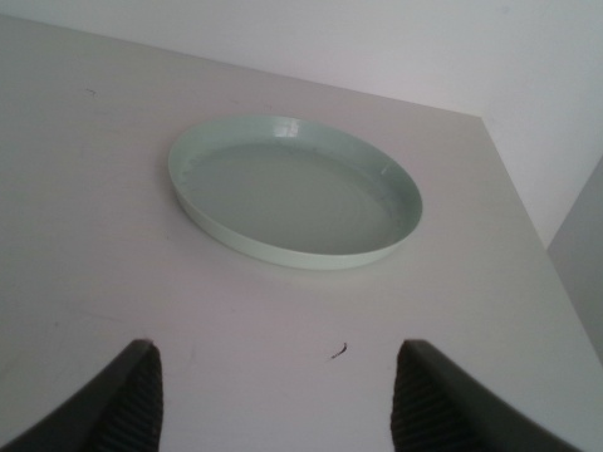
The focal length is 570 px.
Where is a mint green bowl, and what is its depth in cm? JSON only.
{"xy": [290, 188], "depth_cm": 42.8}
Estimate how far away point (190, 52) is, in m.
0.617
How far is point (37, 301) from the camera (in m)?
0.294
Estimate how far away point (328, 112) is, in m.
0.561
